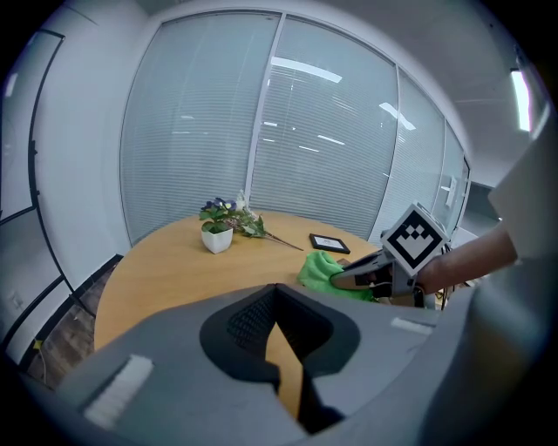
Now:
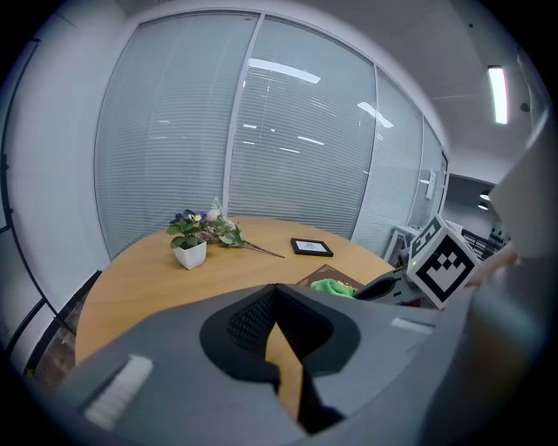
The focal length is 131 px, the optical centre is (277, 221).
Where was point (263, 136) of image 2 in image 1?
[285, 133]
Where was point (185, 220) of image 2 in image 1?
[216, 207]
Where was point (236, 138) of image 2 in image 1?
[260, 135]
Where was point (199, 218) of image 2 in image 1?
[229, 206]
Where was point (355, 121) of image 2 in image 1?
[376, 122]
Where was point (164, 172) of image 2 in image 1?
[189, 164]
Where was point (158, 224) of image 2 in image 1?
[180, 213]
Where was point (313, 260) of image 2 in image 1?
[330, 255]
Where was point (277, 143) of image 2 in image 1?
[298, 141]
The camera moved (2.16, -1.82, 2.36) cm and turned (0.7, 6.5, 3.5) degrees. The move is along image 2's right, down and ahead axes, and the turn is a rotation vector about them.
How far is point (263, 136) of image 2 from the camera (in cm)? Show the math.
Same point in image 1: (285, 133)
Lens distortion: too large to triangulate
Depth ≈ 69.8 cm
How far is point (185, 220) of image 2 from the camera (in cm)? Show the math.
Same point in image 1: (216, 207)
Lens distortion: too large to triangulate
Depth ≈ 26.0 cm
